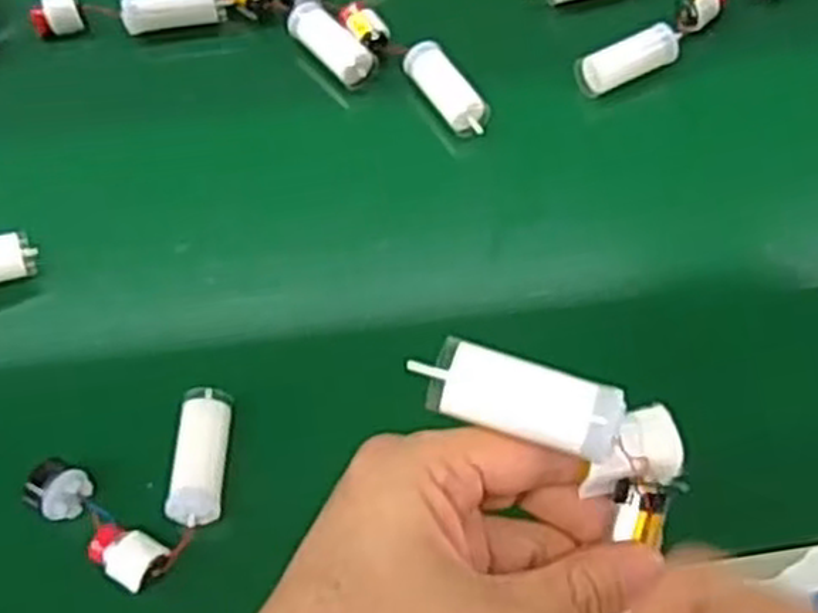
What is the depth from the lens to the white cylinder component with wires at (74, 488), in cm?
42.3
